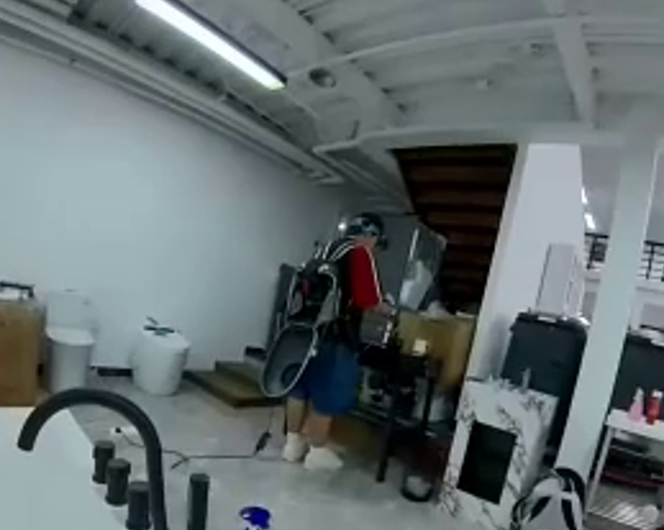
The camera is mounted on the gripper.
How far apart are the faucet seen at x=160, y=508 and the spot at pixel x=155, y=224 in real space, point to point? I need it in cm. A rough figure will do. 362
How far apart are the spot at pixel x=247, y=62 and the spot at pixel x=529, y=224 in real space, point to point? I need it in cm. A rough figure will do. 253
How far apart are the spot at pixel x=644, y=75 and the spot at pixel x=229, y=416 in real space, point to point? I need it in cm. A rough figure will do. 397
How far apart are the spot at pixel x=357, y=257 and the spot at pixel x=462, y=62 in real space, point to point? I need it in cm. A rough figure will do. 166
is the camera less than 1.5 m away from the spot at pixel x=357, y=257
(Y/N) N
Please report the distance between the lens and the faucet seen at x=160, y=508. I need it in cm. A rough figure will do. 56
